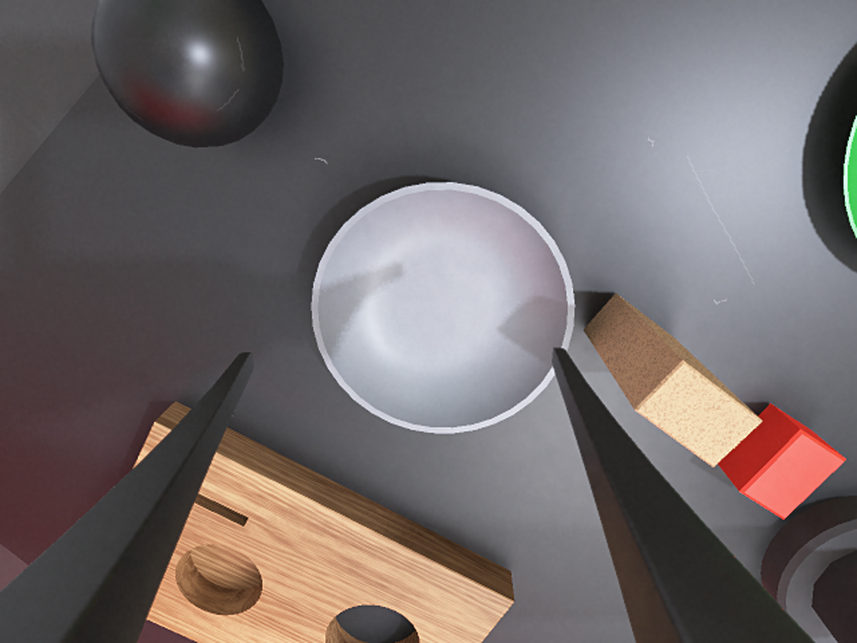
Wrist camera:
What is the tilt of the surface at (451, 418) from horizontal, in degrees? 56 deg
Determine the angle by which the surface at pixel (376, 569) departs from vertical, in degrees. 90 deg
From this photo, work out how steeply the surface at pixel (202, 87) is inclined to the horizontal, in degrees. 37 deg
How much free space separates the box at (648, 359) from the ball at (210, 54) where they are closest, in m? 0.17 metres
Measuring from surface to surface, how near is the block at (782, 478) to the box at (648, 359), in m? 0.06 metres
